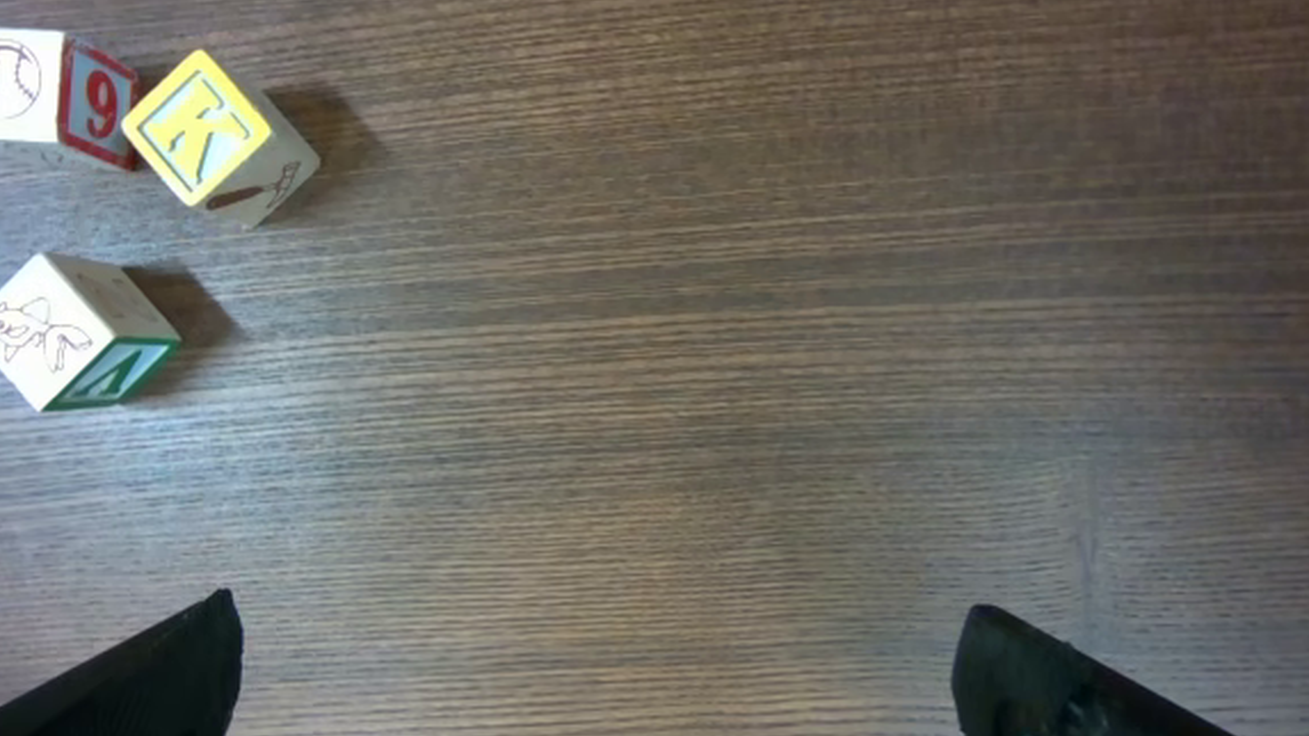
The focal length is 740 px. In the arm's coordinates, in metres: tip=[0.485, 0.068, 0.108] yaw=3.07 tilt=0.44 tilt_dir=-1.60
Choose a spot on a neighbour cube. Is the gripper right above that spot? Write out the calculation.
Neighbour cube: pixel (39, 92)
Going straight down, the gripper lands at: (608, 495)
Offset right in the picture ≈ -0.147 m
Offset up in the picture ≈ 0.108 m
Picture right, in the arm's axes = (cos(yaw), sin(yaw)) = (cos(3.07), sin(3.07)) = (-0.997, 0.072)
Picture up, in the arm's axes = (-sin(yaw), cos(yaw)) = (-0.072, -0.997)
Move = offset right · picture right + offset up · picture up = -0.147 · (-0.997, 0.072) + 0.108 · (-0.072, -0.997) = (0.139, -0.118) m
New position = tip + move = (0.485, 0.068) + (0.139, -0.118) = (0.624, -0.050) m
Length of the move = √(0.139² + (-0.118)²) = 0.182 m
Lined up (within 0.02 m)? 0.182 ≥ 0.02, so no
